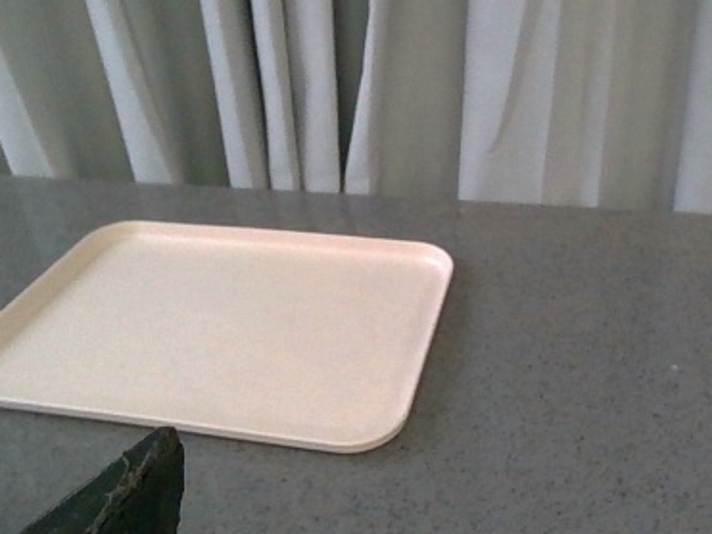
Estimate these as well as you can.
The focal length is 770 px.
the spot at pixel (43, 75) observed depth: 749 millimeters
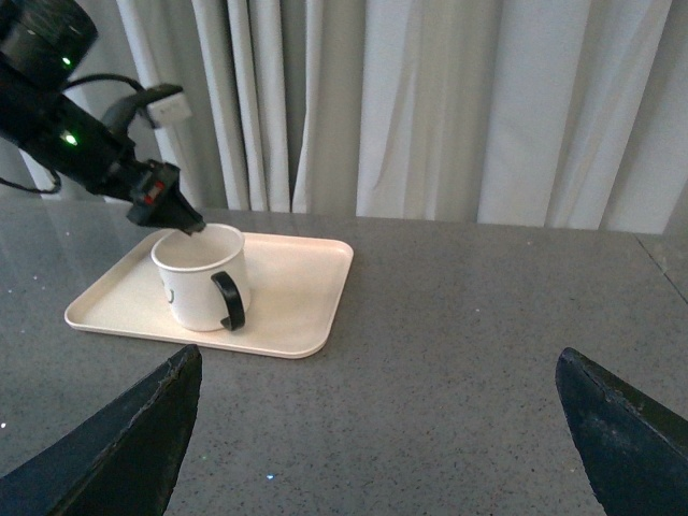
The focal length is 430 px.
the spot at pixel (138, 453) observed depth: 73 millimeters
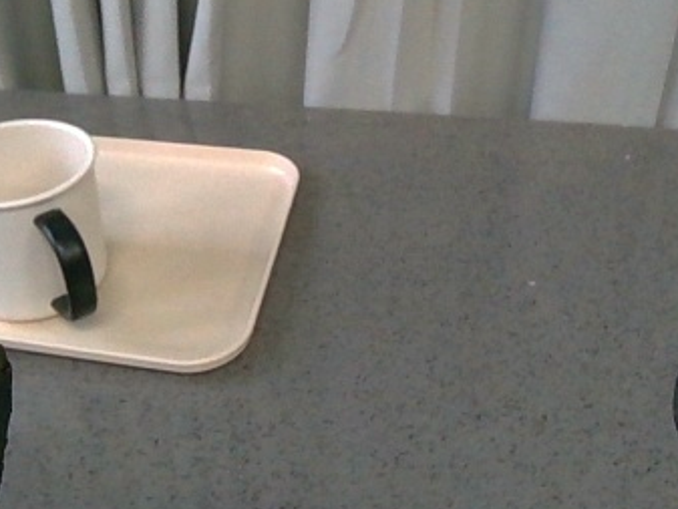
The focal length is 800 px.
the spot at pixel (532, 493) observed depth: 375 millimeters
